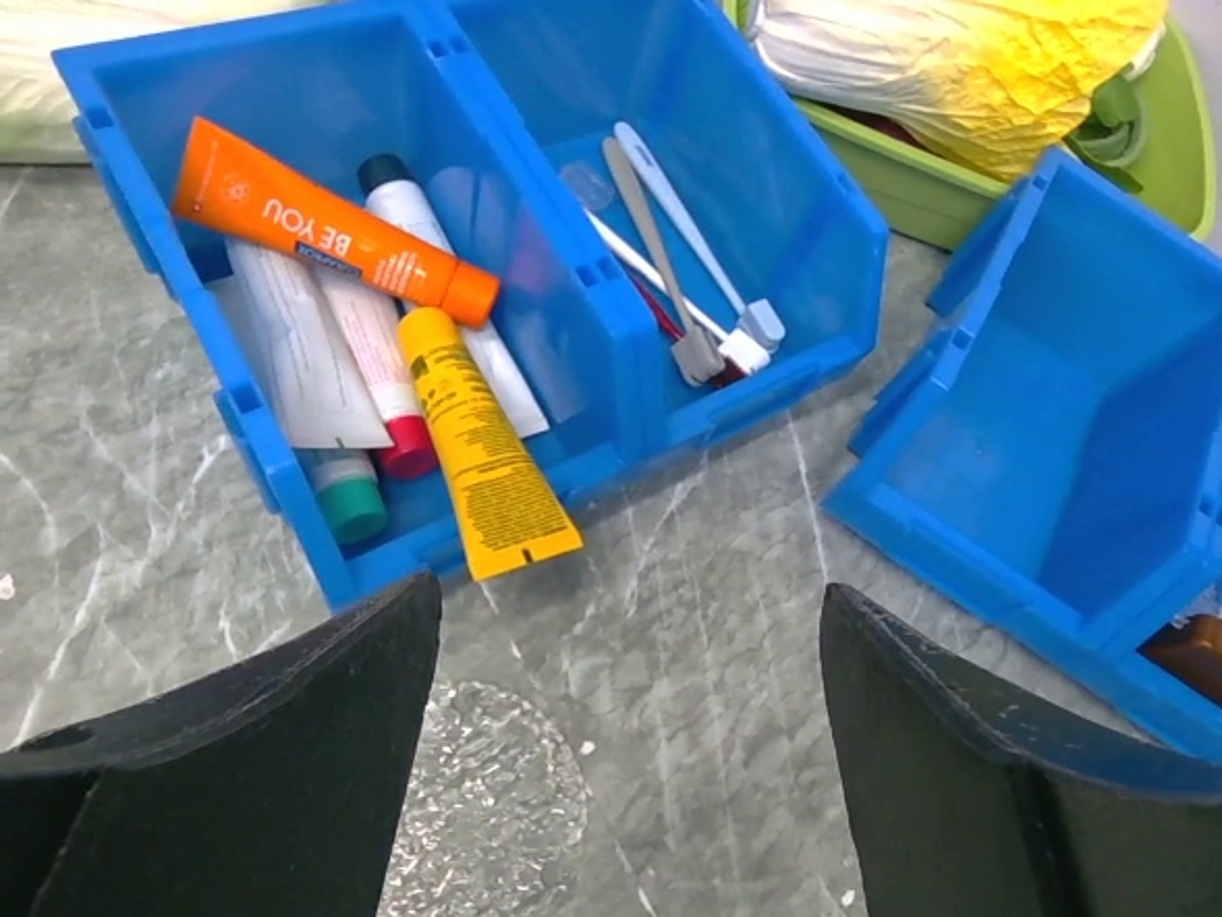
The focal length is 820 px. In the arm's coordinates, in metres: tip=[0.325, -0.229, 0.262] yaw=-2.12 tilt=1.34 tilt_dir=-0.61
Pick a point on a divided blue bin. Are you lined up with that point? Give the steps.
Divided blue bin: at (339, 84)
Spot straight below the gripper: (503, 773)
Offset right in the picture ≈ -0.118 m
Offset up in the picture ≈ 0.297 m
Picture right, in the arm's axes = (cos(yaw), sin(yaw)) = (cos(-2.12), sin(-2.12)) = (-0.522, -0.853)
Picture up, in the arm's axes = (-sin(yaw), cos(yaw)) = (0.853, -0.522)
Move = offset right × picture right + offset up × picture up = -0.118 × (-0.522, -0.853) + 0.297 × (0.853, -0.522) = (0.315, -0.054) m
New position = tip + move = (0.325, -0.229) + (0.315, -0.054) = (0.640, -0.283) m
Distance to move = √(0.315² + (-0.054)²) = 0.320 m
Lined up (within 0.02 m)? 0.320 ≥ 0.02, so no
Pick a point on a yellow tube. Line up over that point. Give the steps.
Yellow tube: at (513, 523)
Spot straight below the gripper: (503, 773)
Offset right in the picture ≈ -0.012 m
Offset up in the picture ≈ 0.087 m
Picture right, in the arm's axes = (cos(yaw), sin(yaw)) = (cos(-2.12), sin(-2.12)) = (-0.522, -0.853)
Picture up, in the arm's axes = (-sin(yaw), cos(yaw)) = (0.853, -0.522)
Move = offset right × picture right + offset up × picture up = -0.012 × (-0.522, -0.853) + 0.087 × (0.853, -0.522) = (0.080, -0.035) m
New position = tip + move = (0.325, -0.229) + (0.080, -0.035) = (0.405, -0.264) m
Distance to move = √(0.080² + (-0.035)²) = 0.087 m
Lined up before the move (within 0.02 m)? 0.087 ≥ 0.02, so no
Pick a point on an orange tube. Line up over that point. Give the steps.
Orange tube: at (237, 191)
Spot straight below the gripper: (503, 773)
Offset right in the picture ≈ -0.153 m
Offset up in the picture ≈ 0.238 m
Picture right, in the arm's axes = (cos(yaw), sin(yaw)) = (cos(-2.12), sin(-2.12)) = (-0.522, -0.853)
Picture up, in the arm's axes = (-sin(yaw), cos(yaw)) = (0.853, -0.522)
Move = offset right × picture right + offset up × picture up = -0.153 × (-0.522, -0.853) + 0.238 × (0.853, -0.522) = (0.283, 0.006) m
New position = tip + move = (0.325, -0.229) + (0.283, 0.006) = (0.608, -0.223) m
Distance to move = √(0.283² + 0.006²) = 0.283 m
Lined up before the move (within 0.02 m)? 0.283 ≥ 0.02, so no
